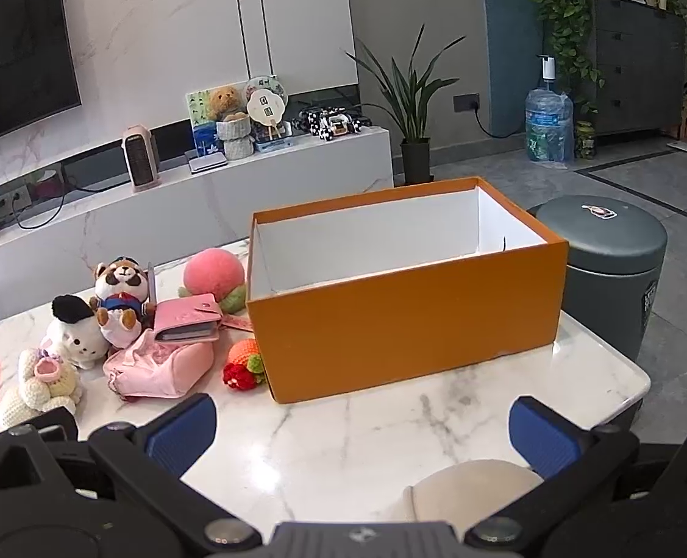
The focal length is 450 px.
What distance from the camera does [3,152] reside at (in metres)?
1.484

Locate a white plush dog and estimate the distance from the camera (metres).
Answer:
(74, 334), 0.460 metres

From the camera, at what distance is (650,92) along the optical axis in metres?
2.327

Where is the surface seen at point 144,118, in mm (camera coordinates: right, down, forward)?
(-837, -672, 1700)

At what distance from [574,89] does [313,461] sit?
2.612 m

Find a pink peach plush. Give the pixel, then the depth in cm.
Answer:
(208, 270), 55.7 cm

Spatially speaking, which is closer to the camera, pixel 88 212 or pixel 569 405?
pixel 569 405

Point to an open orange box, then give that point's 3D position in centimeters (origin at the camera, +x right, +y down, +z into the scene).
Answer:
(409,325), at (5.9, 4.1, 40.0)

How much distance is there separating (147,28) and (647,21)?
2845 millimetres

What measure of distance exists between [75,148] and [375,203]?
1.642 metres

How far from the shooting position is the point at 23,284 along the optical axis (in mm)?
1503

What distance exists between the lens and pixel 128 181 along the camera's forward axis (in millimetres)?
1783

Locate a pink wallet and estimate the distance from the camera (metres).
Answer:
(187, 319), 0.468 metres

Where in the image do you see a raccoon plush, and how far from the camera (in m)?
(120,292), 0.491 m

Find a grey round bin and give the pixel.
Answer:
(611, 270)

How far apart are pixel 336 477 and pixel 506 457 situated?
13.9 centimetres

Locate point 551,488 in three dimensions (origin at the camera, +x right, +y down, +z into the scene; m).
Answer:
(0.035, 0.035, 0.065)

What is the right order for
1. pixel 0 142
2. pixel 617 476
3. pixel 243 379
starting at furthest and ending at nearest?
pixel 0 142 → pixel 243 379 → pixel 617 476

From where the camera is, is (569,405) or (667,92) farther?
(667,92)

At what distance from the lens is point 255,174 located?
1.725 metres

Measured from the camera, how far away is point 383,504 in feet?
1.036

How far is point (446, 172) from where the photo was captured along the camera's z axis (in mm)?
2221

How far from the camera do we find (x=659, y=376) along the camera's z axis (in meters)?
0.863
